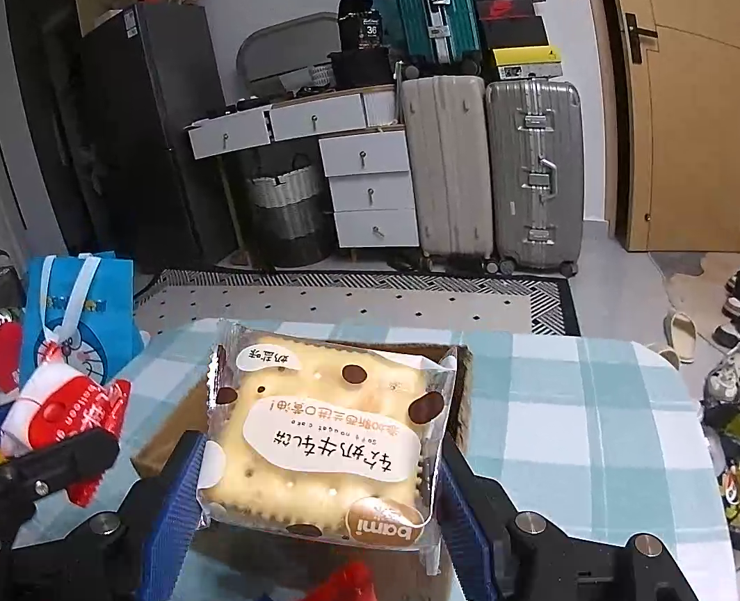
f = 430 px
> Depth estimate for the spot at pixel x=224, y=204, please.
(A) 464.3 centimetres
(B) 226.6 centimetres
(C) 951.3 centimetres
B
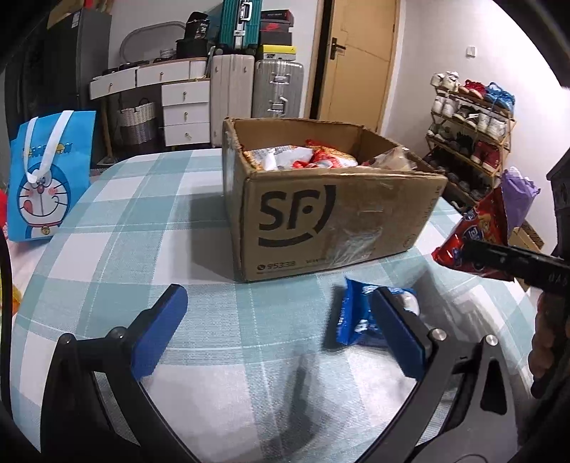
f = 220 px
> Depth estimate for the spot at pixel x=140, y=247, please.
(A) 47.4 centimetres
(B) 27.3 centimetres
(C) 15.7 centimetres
B
